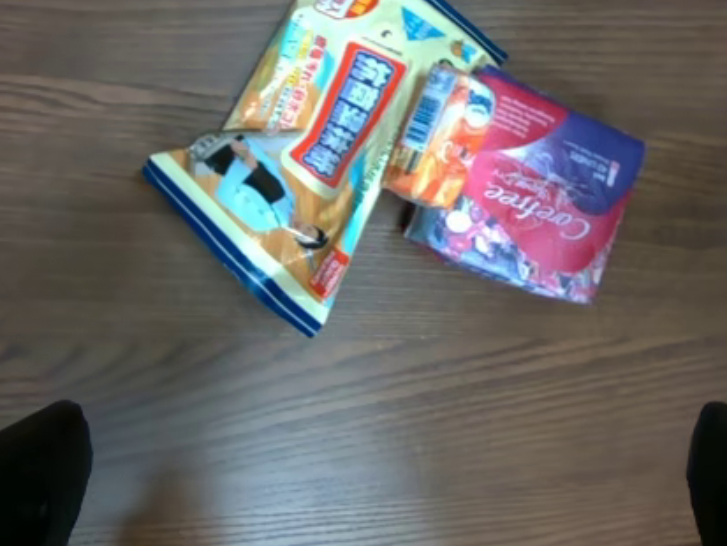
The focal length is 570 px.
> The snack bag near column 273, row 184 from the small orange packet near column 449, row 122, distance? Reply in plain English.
My estimate is 0.108 m.
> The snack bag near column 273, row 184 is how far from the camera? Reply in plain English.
Somewhere near 0.336 m.
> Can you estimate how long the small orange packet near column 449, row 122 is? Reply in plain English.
Around 0.074 m long.
